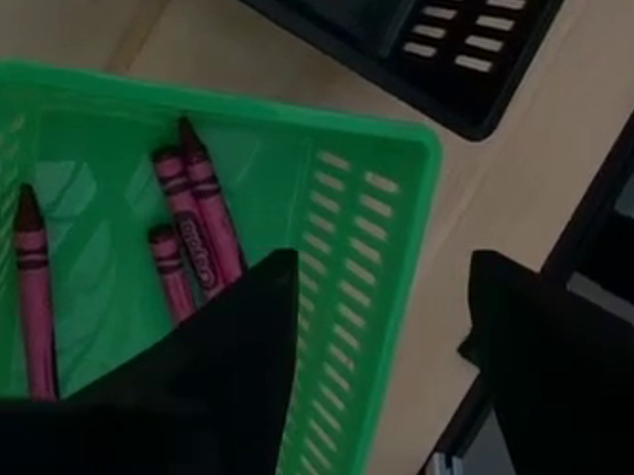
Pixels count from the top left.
If this photo were flipped vertically, would the dark red crayon located at (200, 168) appear on the left or right side of the gripper? left
Should a rope on the black basket located at (435, 18) be pulled leftwards to centre it in the frame? yes
Which way should the camera turn, left or right, for the black basket located at (435, 18) to leave the frame before whatever is at the centre of the current view does? left
Assuming grippers parked at each side edge of the image and the closer one picks things up, will the left gripper pick up the dark red crayon located at (200, 168)? yes
